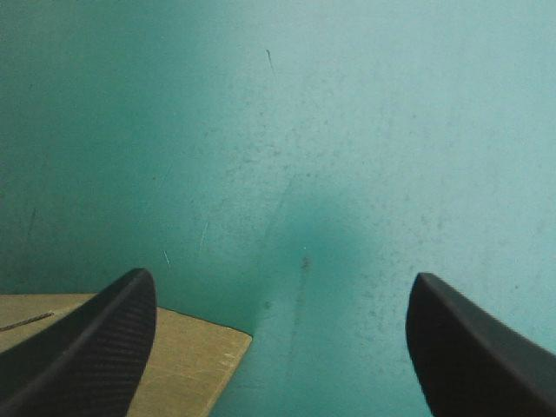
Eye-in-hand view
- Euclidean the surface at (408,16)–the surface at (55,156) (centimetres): 26.0
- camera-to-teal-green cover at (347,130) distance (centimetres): 28.7
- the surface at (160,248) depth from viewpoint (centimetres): 29.4
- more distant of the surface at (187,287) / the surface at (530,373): surface at (187,287)
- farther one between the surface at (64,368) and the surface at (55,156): surface at (55,156)
